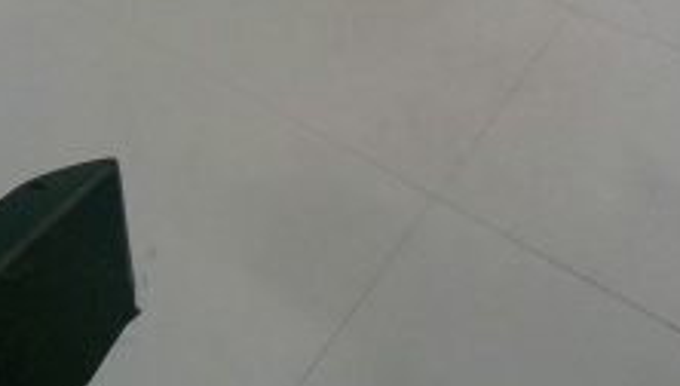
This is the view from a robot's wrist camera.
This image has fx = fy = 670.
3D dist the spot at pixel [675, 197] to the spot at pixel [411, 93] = 0.093 meters
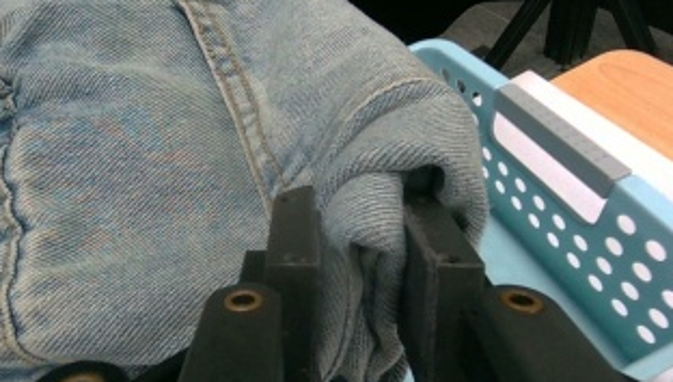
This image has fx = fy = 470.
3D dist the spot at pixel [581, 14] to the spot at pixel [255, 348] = 1.205 meters
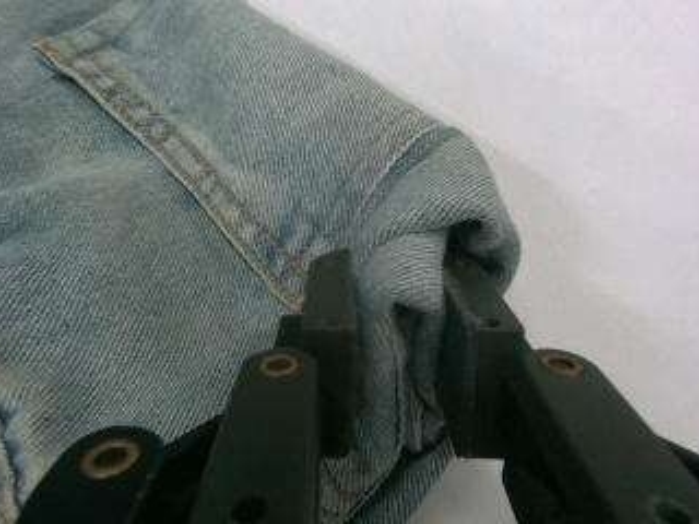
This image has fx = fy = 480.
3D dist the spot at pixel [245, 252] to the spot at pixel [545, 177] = 0.095 meters
